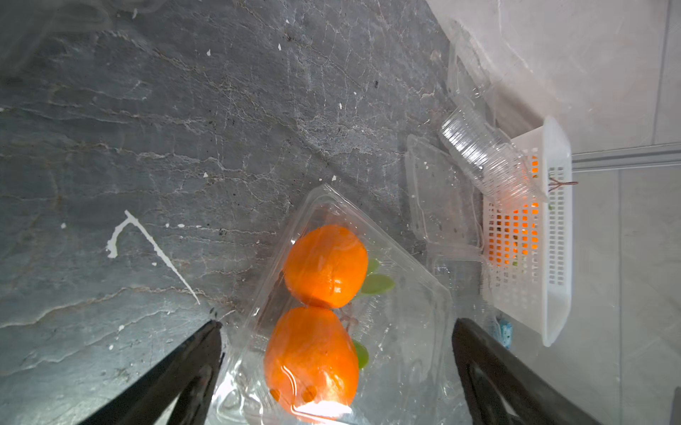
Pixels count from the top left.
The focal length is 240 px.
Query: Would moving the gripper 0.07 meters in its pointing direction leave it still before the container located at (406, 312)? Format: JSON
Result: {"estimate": true}
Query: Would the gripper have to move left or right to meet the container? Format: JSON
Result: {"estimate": "right"}
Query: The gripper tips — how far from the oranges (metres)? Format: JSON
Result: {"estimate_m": 0.061}
